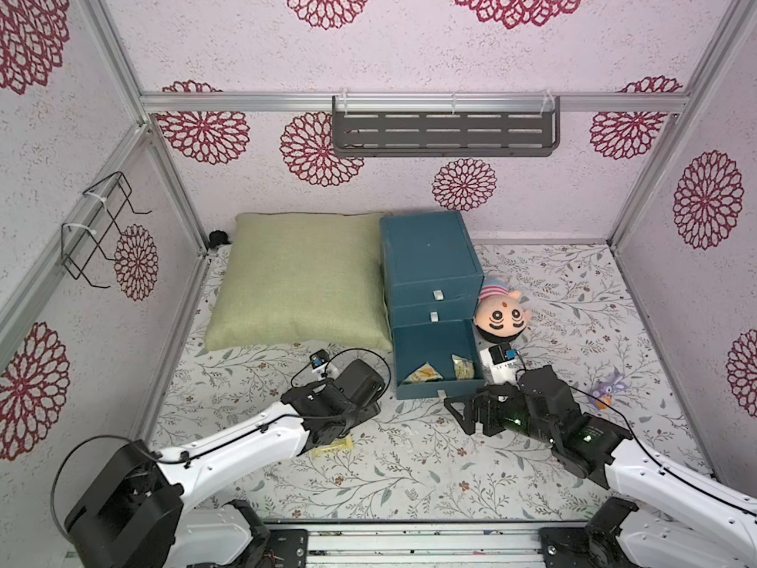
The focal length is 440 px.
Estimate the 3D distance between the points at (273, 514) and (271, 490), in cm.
4.3
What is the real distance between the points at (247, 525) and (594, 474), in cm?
50.1
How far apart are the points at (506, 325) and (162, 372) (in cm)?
81.3
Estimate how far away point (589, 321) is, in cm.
107.4
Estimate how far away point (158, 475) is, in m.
0.451
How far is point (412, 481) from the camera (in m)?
0.836
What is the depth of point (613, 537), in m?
0.639
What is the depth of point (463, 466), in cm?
85.3
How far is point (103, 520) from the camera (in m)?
0.437
